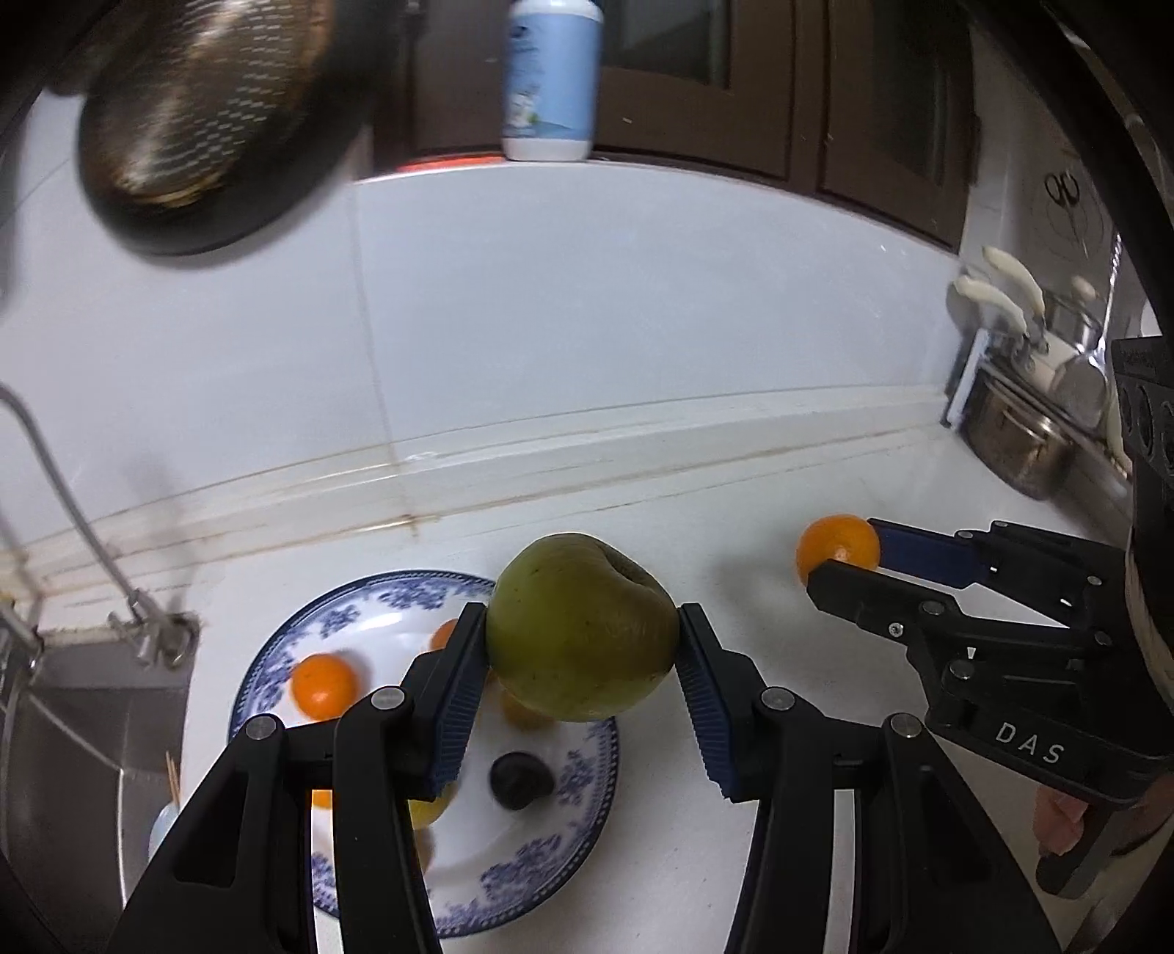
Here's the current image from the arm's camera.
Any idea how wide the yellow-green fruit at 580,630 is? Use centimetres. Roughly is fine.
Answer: Approximately 5 centimetres
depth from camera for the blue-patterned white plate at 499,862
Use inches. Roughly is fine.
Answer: Approximately 6 inches
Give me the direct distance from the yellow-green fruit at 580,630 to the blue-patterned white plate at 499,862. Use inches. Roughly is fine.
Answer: Approximately 6 inches
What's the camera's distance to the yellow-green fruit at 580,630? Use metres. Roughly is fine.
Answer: Approximately 0.09 metres
